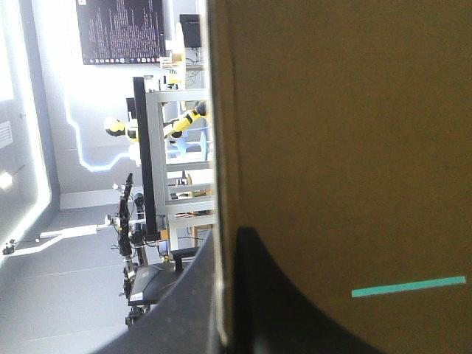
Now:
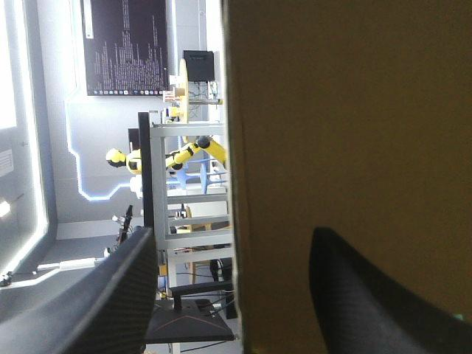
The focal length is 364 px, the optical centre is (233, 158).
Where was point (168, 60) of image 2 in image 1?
[164, 25]
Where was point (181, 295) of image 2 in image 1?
[182, 258]
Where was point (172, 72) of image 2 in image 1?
[168, 37]
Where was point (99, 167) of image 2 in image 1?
[99, 138]
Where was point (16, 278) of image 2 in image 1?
[20, 246]
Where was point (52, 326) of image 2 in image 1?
on the gripper
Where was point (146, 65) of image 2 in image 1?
[142, 31]
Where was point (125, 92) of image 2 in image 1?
[122, 60]
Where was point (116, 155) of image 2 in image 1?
[115, 124]
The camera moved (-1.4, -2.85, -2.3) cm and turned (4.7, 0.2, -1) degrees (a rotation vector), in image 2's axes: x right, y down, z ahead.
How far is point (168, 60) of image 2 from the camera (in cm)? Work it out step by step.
In image 1: (164, 25)
Lens distortion: small
With the camera's turn undone = (164, 25) rotated by (-4.7, -0.2, 1) degrees = (167, 57)
Shift in y = 57 - 60 = -3 px, too small to triangulate
Depth ≈ 514.6 cm
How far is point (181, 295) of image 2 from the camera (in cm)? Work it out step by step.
In image 1: (182, 258)
Lens distortion: small
With the camera's turn undone = (182, 258) rotated by (-4.7, -0.2, 1) degrees = (177, 290)
Shift in y = 290 - 295 = -5 px, too small to triangulate
Depth ≈ 157.1 cm
